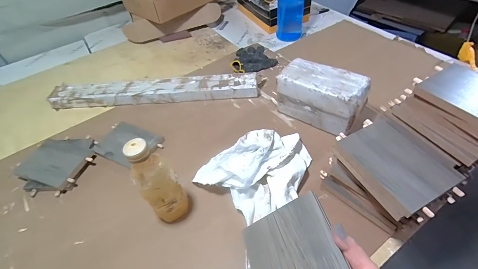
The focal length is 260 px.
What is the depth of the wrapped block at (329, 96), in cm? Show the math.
Endpoints: (276, 77), (365, 103)
Real span ≈ 24.1 cm
Span in the image = √((365 − 276)² + (103 − 77)²) = 93 px
Depth = focal length × real span ÷ span in the image = 260 × 24.1 ÷ 93 = 67.4 cm
